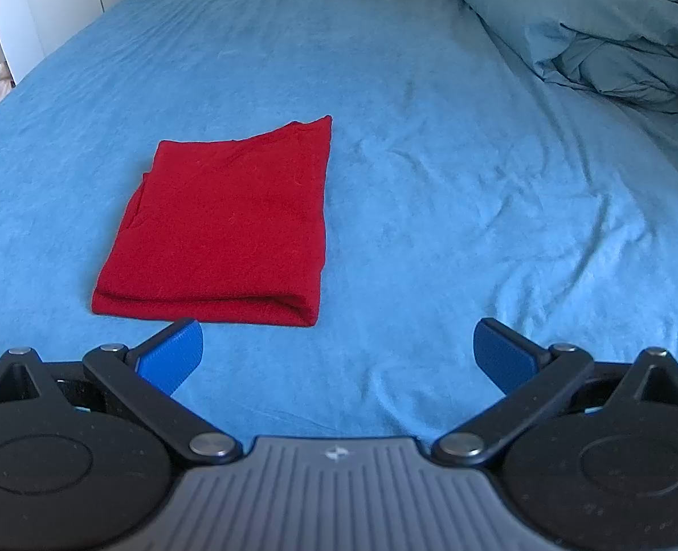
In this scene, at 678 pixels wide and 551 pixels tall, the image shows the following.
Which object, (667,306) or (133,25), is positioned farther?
(133,25)

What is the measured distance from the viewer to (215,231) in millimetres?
436

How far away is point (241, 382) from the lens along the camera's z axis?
35.3cm

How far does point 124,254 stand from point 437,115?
0.475 meters

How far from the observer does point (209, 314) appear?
0.387 metres

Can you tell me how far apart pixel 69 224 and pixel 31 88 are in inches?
23.64

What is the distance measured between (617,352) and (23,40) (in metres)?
1.585

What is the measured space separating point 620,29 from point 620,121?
192 mm

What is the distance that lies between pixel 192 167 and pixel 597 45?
72.6 cm

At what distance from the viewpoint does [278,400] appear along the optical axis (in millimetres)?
342

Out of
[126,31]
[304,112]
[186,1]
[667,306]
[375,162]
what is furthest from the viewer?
[186,1]

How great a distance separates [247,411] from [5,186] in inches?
22.50

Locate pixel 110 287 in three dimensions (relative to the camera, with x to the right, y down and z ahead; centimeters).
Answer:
(-23.4, 1.7, 39.1)

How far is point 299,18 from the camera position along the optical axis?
0.892m

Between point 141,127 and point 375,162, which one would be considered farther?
point 141,127

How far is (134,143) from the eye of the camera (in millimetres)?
580

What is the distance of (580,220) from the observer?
1.480 ft

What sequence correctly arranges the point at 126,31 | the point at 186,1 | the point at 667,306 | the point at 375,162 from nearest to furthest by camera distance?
the point at 667,306 → the point at 375,162 → the point at 126,31 → the point at 186,1

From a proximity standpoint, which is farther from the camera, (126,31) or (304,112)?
(126,31)

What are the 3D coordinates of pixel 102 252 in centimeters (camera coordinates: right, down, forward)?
(-27.8, -2.1, 44.3)

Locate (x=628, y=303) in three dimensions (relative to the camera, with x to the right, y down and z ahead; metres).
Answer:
(0.309, 0.038, 0.378)

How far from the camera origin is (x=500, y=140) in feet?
1.806

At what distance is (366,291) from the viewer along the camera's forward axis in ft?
1.336
